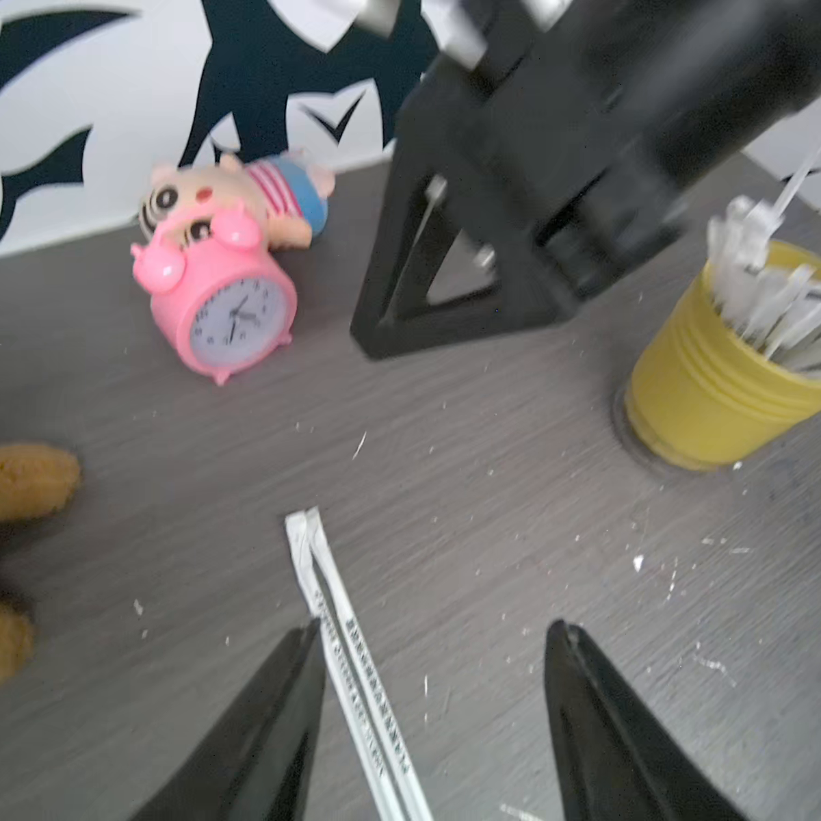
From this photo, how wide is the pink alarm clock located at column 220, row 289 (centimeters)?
9.7
